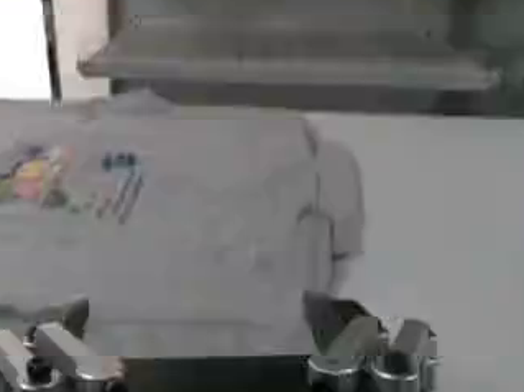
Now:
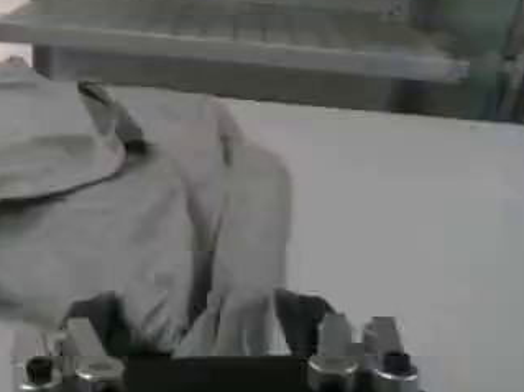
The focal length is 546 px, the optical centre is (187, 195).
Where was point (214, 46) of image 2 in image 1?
[275, 70]
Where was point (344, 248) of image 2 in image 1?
[399, 196]
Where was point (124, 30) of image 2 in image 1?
[197, 61]
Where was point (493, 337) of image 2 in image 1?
[494, 235]
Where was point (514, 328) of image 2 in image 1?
[508, 232]
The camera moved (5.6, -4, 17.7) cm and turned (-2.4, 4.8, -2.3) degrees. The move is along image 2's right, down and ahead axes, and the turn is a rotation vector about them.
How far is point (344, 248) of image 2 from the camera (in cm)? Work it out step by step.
Same point in image 1: (399, 196)
Lens distortion: small
With the camera's turn undone = (399, 196) rotated by (2.4, -4.8, 2.3) degrees = (348, 181)
Disparity in y = 181 − 248 = -67 px
Pixels from centre = 181 − 195 = -14 px
Depth = (focal length × move down − pixels from centre × move ahead) / disparity = (546 × (-4) − (-14) × 17.7) / (-67) = (-2184 − (-247.8)) / (-67) = -1936.2 / (-67) = 28.9 cm
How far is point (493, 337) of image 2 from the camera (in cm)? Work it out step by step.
Same point in image 1: (494, 235)
Lens distortion: small
With the camera's turn undone = (494, 235) rotated by (2.4, -4.8, 2.3) degrees = (434, 222)
Disparity in y = 222 − 337 = -115 px
Pixels from centre = 222 − 195 = 27 px
Depth = (focal length × move down − pixels from centre × move ahead) / disparity = (546 × (-4) − 27 × 17.7) / (-115) = (-2184 − 477.9) / (-115) = -2661.9 / (-115) = 23.1 cm
